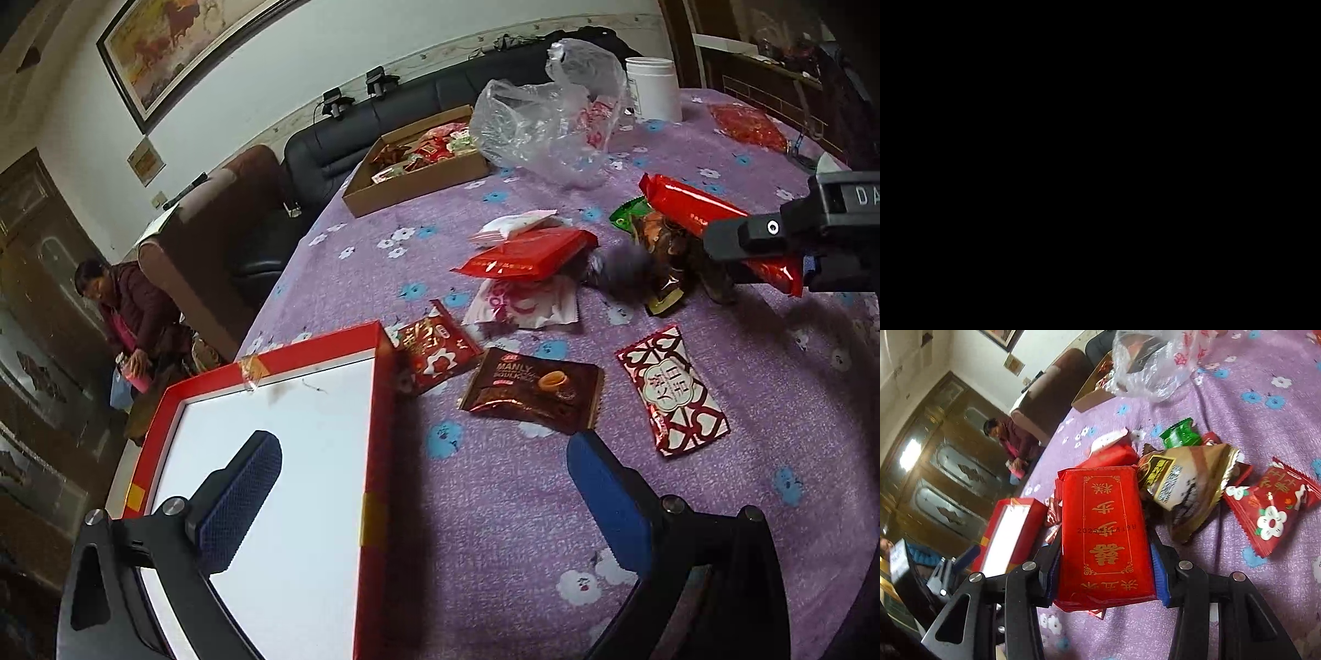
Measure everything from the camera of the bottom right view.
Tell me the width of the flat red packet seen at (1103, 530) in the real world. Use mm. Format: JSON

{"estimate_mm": 46}

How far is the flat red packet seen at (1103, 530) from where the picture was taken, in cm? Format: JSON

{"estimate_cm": 10.0}

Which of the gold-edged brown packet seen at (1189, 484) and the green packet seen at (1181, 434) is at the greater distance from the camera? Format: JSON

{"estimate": "green packet"}

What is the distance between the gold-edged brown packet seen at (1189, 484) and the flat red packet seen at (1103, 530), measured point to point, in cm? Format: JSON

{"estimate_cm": 6.0}

